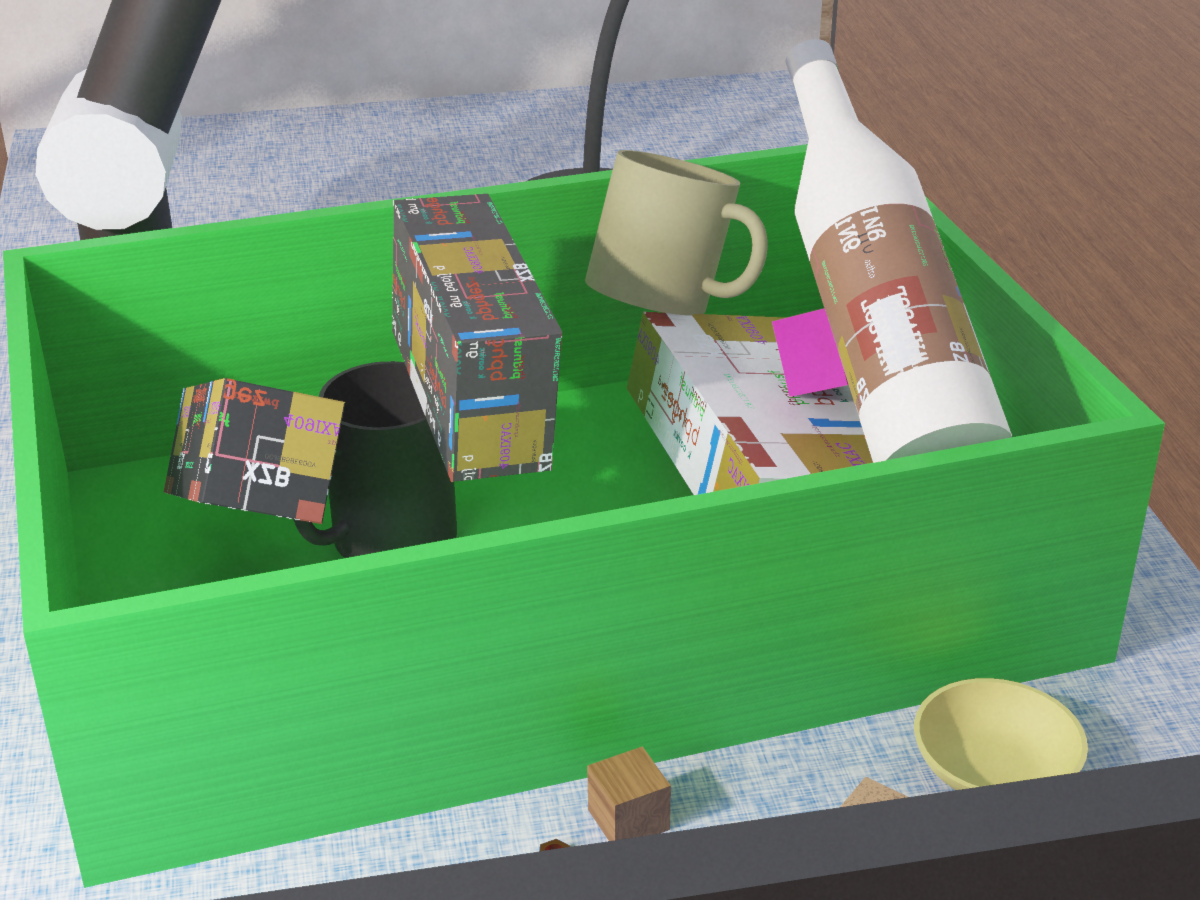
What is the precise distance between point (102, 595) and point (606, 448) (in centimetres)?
35.6

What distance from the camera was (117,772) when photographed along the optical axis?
0.874 metres

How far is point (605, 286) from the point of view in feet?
3.818

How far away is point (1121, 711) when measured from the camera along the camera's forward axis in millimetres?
1018

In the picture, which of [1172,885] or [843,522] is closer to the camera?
[1172,885]

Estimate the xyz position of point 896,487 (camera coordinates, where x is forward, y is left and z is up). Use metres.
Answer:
(0.926, -0.156, -0.020)

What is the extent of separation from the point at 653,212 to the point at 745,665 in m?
0.326

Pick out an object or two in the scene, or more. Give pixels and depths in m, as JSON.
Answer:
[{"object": "bowl", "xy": [997, 734], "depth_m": 0.996}, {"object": "mug", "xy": [669, 235], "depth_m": 1.142}]

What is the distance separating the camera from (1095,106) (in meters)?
3.762

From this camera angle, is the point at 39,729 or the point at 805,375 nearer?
the point at 39,729

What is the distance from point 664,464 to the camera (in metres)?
1.224

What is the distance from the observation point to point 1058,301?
10.013 ft

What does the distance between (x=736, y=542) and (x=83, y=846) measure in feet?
1.202

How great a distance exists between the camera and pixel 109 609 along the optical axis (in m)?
0.828

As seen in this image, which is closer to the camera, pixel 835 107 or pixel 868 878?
pixel 868 878

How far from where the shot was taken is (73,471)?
121.9 centimetres

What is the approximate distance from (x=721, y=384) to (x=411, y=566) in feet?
0.977

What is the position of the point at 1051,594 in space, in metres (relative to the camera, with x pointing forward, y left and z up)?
(1.005, -0.257, -0.082)
